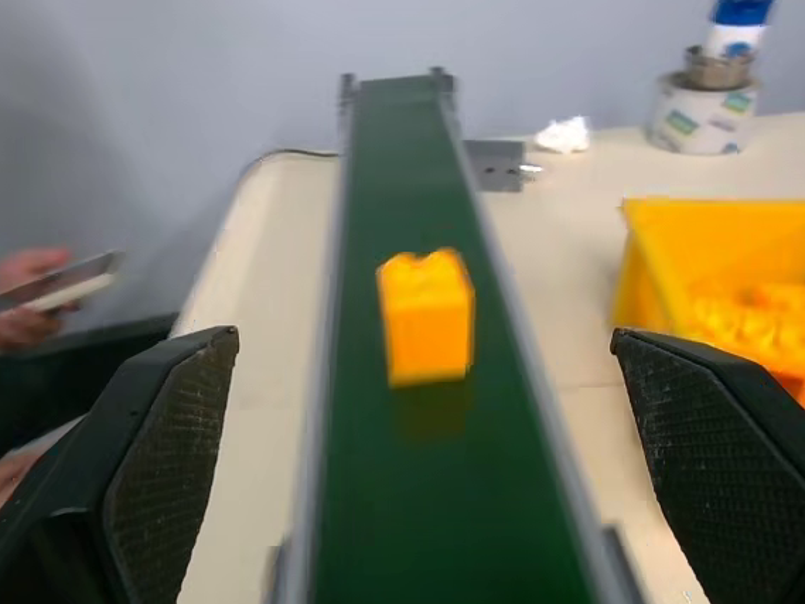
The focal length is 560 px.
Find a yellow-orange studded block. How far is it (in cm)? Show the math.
Position in the image: (426, 293)
Edges: (422, 258), (436, 379)
Size in pixels = √((436 - 422)² + (379 - 258)²) = 122 px
Actual size ≈ 4.5 cm
Distance from the camera = focal length × actual size / size in pixels = 560 × 4.5 / 122 = 20.7 cm
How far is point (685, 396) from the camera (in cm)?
8.1
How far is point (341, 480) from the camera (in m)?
0.175
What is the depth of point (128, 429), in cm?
6.5
